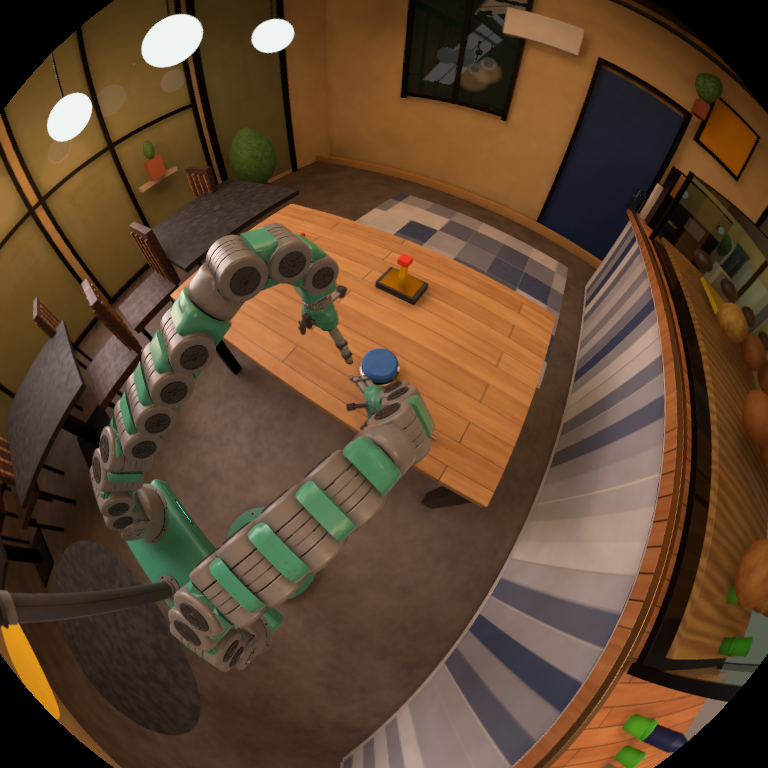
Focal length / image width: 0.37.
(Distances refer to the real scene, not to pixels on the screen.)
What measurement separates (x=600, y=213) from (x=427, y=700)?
460.9cm

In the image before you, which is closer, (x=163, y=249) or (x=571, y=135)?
(x=163, y=249)

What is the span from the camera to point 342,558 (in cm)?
129.7

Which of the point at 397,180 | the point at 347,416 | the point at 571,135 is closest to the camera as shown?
the point at 347,416

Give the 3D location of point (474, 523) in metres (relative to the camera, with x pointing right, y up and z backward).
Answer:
(0.510, -0.786, -1.406)

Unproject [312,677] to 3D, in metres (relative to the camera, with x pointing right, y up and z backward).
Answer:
(-0.400, -1.644, -0.930)

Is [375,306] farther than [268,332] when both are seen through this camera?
Yes

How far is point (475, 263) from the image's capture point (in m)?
2.365

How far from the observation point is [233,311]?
366mm

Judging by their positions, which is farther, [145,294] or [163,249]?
[145,294]

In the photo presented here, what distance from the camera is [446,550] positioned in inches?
52.59

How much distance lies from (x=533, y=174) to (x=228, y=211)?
3370mm

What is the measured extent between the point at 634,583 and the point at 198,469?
214.9cm

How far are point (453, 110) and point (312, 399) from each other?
3.865 metres

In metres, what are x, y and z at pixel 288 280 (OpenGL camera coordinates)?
(-0.146, 0.159, -0.397)

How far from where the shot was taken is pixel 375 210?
271.3 centimetres

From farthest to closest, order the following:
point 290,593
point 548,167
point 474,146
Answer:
1. point 474,146
2. point 548,167
3. point 290,593

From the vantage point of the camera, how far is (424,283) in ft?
3.526

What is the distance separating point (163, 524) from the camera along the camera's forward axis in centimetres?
56.5

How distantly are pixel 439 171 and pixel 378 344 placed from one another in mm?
3663

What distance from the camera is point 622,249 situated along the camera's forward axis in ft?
5.328

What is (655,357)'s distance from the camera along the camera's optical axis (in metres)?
0.883

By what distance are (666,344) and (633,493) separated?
0.640 m
